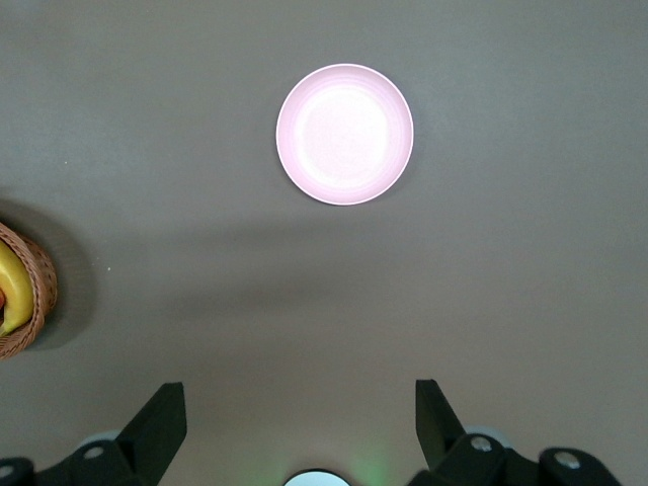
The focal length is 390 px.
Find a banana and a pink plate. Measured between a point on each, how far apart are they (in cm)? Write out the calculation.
Banana: pixel (16, 289), depth ≈ 59.3 cm
Pink plate: pixel (345, 127), depth ≈ 57.2 cm
Difference in the image plane ≈ 55.6 cm
Depth difference = 59.3 - 57.2 = 2.1 cm
Distance = sqrt(difference in the image plane^2 + depth difference^2) = sqrt(55.6^2 + 2.1^2) = 55.6 cm
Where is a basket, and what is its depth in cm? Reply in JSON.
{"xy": [38, 265], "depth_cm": 60.6}
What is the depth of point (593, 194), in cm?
58.2
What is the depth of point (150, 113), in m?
0.587
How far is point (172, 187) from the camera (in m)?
0.609
